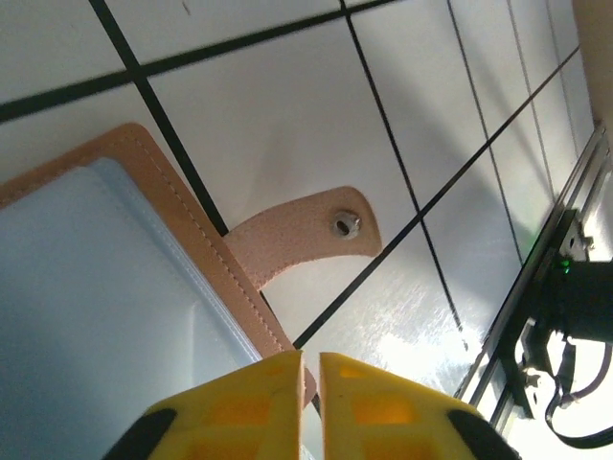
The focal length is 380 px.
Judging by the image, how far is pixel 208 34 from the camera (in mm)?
117

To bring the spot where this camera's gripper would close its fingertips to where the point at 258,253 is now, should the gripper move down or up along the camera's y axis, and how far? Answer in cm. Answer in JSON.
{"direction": "up", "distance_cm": 2.7}

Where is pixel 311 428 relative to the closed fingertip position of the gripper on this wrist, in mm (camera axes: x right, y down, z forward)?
(1, 38, 45)

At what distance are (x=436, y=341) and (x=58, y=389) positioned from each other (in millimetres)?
169

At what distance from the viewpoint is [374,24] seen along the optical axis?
6.82 inches

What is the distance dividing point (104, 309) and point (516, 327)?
25.7 cm

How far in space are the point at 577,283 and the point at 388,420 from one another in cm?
27.1

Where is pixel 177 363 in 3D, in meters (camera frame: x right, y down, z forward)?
(-0.033, 0.034, 0.098)

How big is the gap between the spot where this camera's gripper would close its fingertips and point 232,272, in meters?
0.036

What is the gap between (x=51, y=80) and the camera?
0.294 feet

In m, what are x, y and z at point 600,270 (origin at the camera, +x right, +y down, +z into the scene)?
(0.209, 0.027, 0.266)

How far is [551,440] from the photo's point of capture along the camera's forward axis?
11.35 inches

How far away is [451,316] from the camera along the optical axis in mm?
208

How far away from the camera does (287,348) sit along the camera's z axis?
12.5 cm

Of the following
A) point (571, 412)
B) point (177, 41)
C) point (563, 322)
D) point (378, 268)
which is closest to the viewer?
point (177, 41)

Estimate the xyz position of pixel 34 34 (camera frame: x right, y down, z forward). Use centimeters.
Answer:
(-6.3, -4.6, 8.8)

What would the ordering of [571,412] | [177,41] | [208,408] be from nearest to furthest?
[208,408], [177,41], [571,412]

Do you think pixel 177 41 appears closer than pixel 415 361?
Yes

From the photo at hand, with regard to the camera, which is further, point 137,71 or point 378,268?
point 378,268

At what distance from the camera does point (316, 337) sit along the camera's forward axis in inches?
5.58

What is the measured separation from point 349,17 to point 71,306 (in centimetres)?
15.2

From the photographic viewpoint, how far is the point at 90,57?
9.5 centimetres

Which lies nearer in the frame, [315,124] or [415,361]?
[315,124]

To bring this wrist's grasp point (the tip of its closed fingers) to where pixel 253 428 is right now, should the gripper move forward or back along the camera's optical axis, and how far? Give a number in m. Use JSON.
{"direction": "back", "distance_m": 0.034}

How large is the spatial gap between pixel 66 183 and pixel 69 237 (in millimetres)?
12

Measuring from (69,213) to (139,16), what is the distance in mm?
59

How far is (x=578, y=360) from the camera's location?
328mm
